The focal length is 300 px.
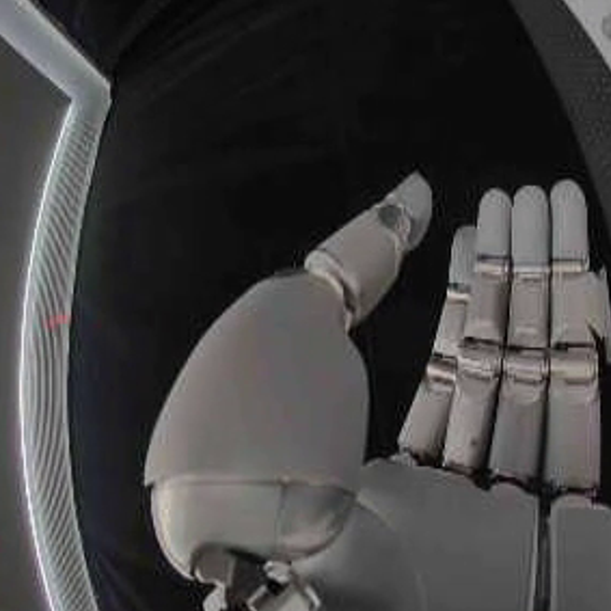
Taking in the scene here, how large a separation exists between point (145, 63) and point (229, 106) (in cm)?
89.3

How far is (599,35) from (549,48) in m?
0.107

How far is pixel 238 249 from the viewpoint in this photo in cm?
81.0

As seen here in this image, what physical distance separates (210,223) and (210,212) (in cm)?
3.0

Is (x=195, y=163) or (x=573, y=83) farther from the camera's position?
(x=195, y=163)

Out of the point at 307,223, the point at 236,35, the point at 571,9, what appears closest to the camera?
the point at 571,9

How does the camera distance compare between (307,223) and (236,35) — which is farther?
(236,35)

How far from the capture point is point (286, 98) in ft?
2.775

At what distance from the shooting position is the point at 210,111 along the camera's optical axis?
3.237ft

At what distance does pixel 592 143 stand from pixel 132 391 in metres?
1.209

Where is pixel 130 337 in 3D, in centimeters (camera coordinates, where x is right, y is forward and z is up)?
(-61.3, 95.8, -9.0)

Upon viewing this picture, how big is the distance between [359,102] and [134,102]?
4.032 ft

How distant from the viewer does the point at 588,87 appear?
0.185m

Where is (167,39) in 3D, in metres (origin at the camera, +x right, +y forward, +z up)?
(-0.810, 1.285, 1.093)

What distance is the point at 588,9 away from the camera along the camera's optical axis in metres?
0.142

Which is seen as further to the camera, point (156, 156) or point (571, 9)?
point (156, 156)

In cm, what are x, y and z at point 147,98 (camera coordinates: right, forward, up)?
(-80.3, 122.2, 76.5)

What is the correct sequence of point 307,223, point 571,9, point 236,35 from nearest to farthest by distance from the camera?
point 571,9
point 307,223
point 236,35

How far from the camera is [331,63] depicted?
798 millimetres

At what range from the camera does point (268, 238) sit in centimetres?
77.1

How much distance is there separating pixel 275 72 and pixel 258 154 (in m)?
0.272

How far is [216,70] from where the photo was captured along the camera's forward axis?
1030 mm

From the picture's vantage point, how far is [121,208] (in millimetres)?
1117
